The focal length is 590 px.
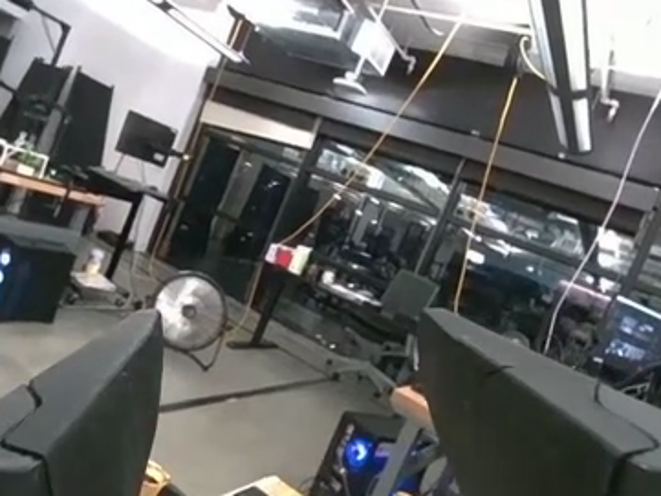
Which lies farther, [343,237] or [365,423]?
[343,237]

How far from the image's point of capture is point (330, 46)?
4856 mm

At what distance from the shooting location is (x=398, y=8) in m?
4.699

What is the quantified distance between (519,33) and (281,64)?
2135mm

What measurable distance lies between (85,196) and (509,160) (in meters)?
3.190

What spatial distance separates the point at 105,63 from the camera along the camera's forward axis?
16.136ft

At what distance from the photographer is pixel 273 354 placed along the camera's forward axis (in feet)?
17.061

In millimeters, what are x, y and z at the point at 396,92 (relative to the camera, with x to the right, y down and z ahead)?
(547, -1346, 5237)

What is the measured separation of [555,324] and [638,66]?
1.808 metres

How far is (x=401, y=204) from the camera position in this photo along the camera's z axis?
5.070 m

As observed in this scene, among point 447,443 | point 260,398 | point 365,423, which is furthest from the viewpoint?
point 260,398

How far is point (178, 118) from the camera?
5.614 meters

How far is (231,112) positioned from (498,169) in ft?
8.300

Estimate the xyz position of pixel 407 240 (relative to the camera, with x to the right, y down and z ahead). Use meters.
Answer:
(0.605, -0.062, 5.008)

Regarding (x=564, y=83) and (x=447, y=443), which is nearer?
(x=447, y=443)

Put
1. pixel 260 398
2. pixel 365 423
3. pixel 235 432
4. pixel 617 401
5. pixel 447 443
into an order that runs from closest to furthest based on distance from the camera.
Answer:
pixel 617 401 < pixel 447 443 < pixel 365 423 < pixel 235 432 < pixel 260 398

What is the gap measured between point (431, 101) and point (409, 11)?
0.769 meters

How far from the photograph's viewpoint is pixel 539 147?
4.765m

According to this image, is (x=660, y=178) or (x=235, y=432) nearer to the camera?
(x=235, y=432)

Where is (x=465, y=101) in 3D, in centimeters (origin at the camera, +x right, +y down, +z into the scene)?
(108.1, -120.0, 503.8)

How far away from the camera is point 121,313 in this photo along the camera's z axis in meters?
4.441

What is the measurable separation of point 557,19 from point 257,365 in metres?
3.276

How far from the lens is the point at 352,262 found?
511.6cm
